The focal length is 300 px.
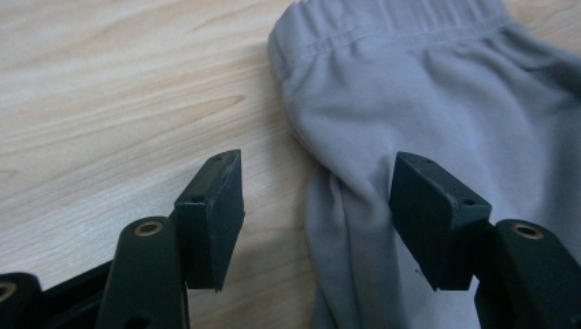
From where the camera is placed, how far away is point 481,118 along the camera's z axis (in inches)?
5.92

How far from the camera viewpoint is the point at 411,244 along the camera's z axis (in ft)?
0.274

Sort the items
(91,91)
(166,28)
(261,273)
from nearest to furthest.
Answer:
(261,273)
(91,91)
(166,28)

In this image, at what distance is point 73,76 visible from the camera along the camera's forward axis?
0.434 feet

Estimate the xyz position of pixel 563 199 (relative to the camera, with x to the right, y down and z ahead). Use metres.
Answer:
(0.118, 0.015, 0.127)

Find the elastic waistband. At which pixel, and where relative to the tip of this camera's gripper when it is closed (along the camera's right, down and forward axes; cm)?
[391,26], offset (4.6, -8.3, 4.9)

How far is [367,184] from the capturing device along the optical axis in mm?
99

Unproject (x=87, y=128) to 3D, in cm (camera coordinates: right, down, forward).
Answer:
(-8.5, -1.5, 12.3)

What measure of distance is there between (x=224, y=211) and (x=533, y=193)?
0.133 metres

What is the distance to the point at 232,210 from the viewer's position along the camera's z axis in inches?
3.34

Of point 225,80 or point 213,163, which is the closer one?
point 213,163

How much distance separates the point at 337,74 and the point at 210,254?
0.093 metres

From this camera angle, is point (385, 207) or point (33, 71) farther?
point (33, 71)

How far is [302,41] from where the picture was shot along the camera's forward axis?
0.438 ft

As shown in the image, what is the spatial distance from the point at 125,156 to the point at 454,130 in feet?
0.471

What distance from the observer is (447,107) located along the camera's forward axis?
146 mm

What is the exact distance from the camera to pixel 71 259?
0.103 metres

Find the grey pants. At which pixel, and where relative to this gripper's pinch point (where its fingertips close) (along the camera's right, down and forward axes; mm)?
(439, 117), offset (58, -29, 22)

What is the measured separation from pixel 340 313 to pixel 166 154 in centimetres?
9.0
